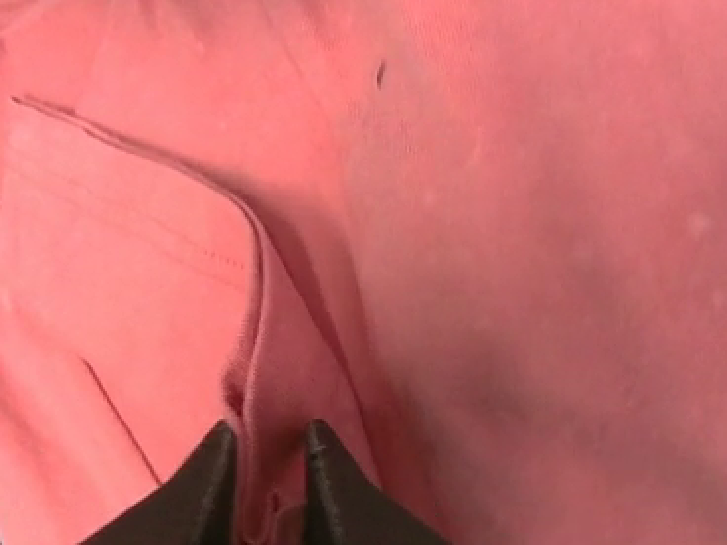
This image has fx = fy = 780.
How much is the distance from the surface at column 267, row 125 to the surface at column 510, row 77 in millimetres? Return JSON. Answer: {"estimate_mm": 56}
What is the direct line distance between the surface at column 621, row 540 and the surface at column 467, row 38 in millimetres? Return JSON. Answer: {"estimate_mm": 100}
Determine the distance from the surface at column 232, row 293 to the surface at column 93, row 338. In millimetres, please. Return JSON. Answer: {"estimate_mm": 50}
